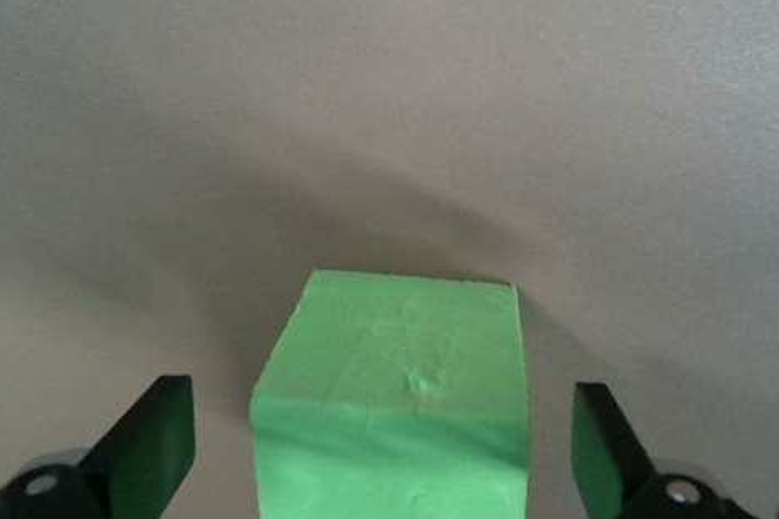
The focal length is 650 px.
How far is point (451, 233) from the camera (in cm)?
18.5
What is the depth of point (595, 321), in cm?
19.0
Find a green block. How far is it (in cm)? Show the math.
Location: (388, 411)
Opposite edges: (252, 416), (526, 416)
Size in pixels = 526 - 252 = 274 px
Actual size ≈ 5.7 cm
Depth = focal length · actual size / size in pixels = 650 · 5.7 / 274 = 13.5 cm
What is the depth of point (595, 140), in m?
0.174
